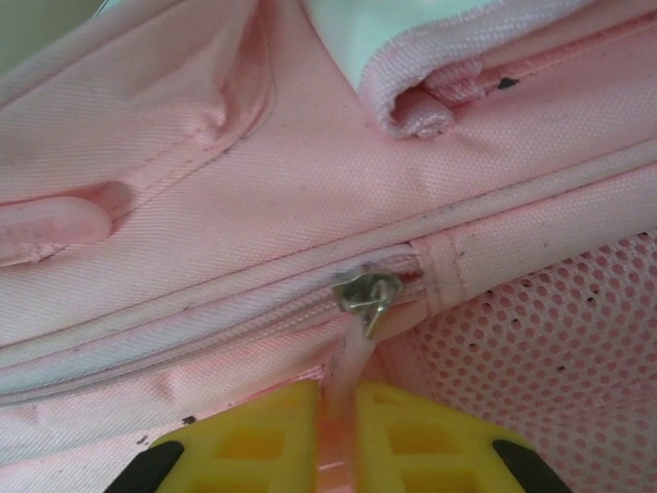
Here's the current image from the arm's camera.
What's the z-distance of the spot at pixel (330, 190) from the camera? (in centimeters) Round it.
9 centimetres

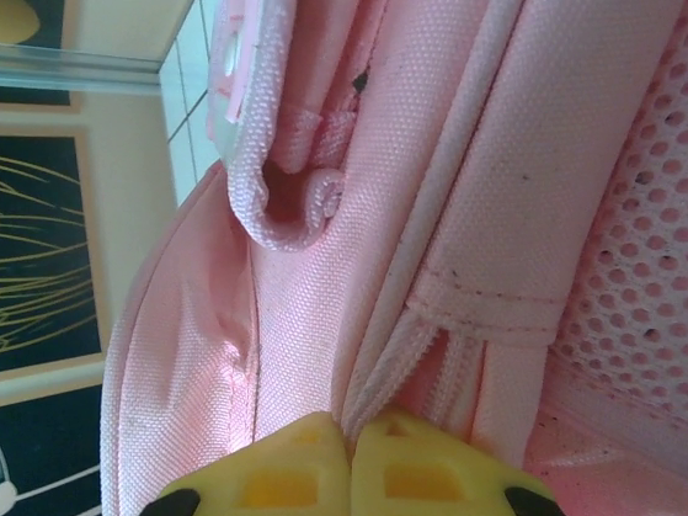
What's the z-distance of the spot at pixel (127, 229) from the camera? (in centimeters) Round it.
70 centimetres

